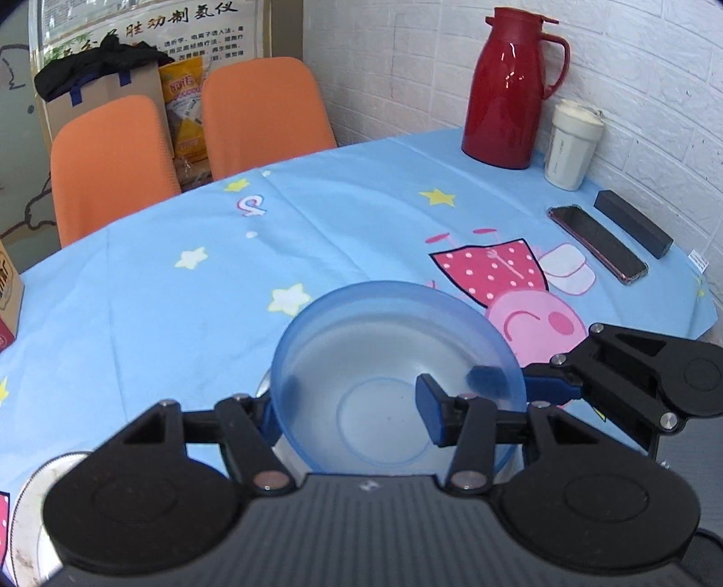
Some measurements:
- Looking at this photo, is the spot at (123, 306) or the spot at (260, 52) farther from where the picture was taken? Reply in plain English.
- That's the spot at (260, 52).
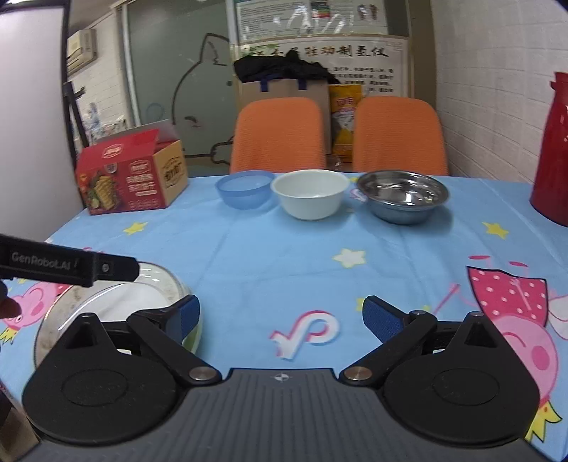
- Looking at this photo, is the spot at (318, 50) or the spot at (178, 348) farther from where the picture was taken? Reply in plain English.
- That's the spot at (318, 50).
